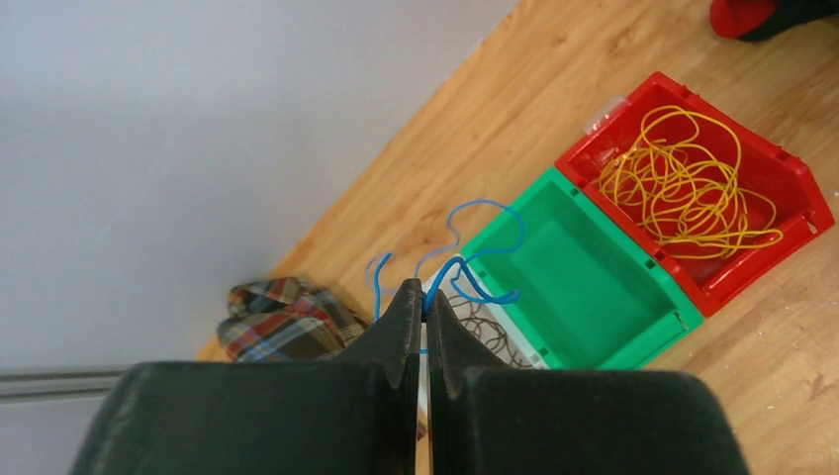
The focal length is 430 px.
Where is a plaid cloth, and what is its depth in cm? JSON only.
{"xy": [289, 324], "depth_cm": 49.7}
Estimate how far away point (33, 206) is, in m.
0.391
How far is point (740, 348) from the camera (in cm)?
36.3
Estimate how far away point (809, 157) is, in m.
0.370
